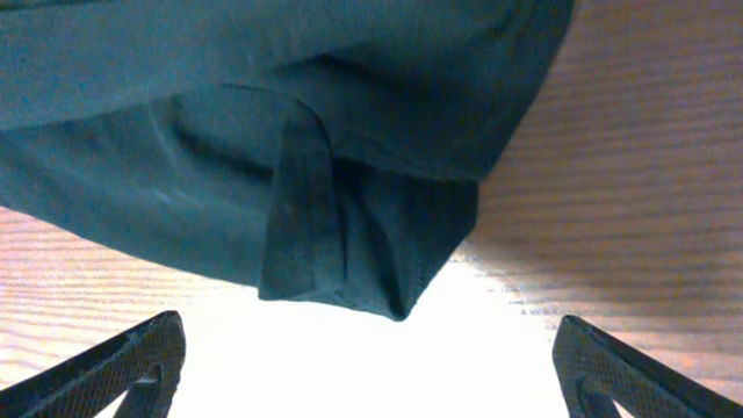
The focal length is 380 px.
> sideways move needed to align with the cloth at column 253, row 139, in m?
0.043 m to the left
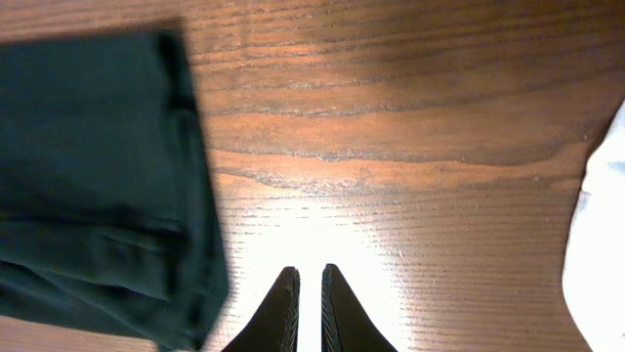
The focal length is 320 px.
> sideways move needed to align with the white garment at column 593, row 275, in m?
0.150 m to the right
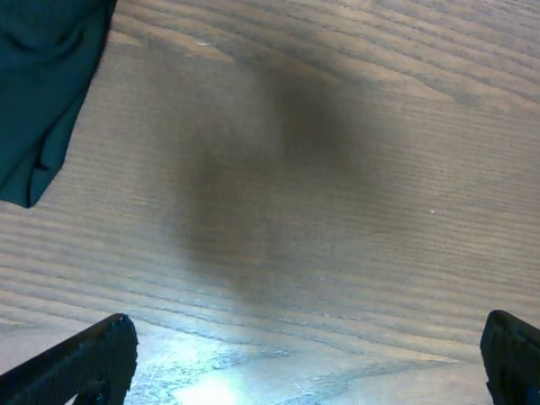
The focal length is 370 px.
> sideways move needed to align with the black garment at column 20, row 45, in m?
0.156 m to the left
